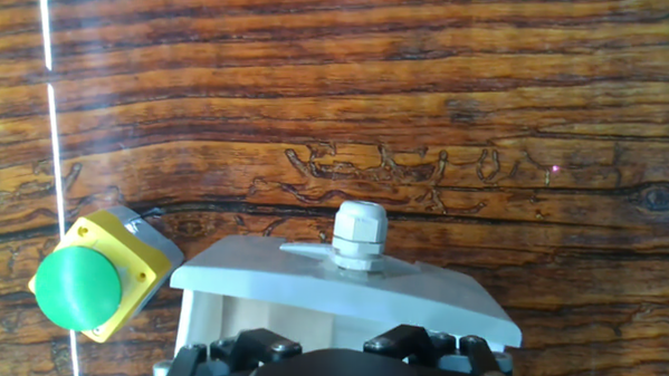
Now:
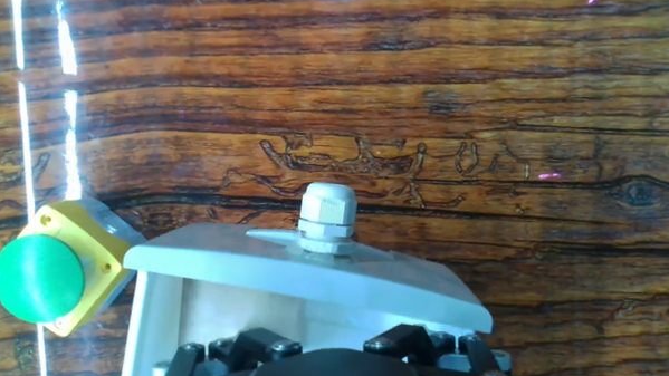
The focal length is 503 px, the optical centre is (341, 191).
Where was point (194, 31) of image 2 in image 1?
[221, 43]
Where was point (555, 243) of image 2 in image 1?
[575, 248]
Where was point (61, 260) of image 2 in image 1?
[99, 270]
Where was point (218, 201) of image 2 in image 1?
[245, 208]
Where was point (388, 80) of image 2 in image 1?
[410, 89]
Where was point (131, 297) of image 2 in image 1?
[164, 303]
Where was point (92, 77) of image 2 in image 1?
[121, 89]
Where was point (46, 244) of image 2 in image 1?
[84, 256]
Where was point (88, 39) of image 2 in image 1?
[117, 51]
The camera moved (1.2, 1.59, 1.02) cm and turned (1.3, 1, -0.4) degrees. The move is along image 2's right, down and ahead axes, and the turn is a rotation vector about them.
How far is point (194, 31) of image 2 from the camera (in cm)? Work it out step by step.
Same point in image 1: (221, 43)
Lens distortion: small
Corrected for the turn = (221, 43) rotated by (-1.3, -1, 0.4) degrees = (213, 54)
Shift in y = 54 - 31 = 23 px
Pixels from centre = 54 - 191 = -137 px
Depth = (focal length * move down - pixels from centre * move ahead) / shift = (503 * 1.59 - (-137) * 1.02) / 23 = (799.77 - (-139.74)) / 23 = 939.51 / 23 = 40.8 cm
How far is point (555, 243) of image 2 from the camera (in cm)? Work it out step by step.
Same point in image 1: (575, 248)
Lens distortion: small
Corrected for the turn = (575, 248) rotated by (-1.3, -1, 0.4) degrees = (565, 261)
Shift in y = 261 - 243 = 18 px
Pixels from centre = 261 - 191 = 70 px
Depth = (focal length * move down - pixels from centre * move ahead) / shift = (503 * 1.59 - 70 * 1.02) / 18 = (799.77 - 71.4) / 18 = 728.37 / 18 = 40.5 cm
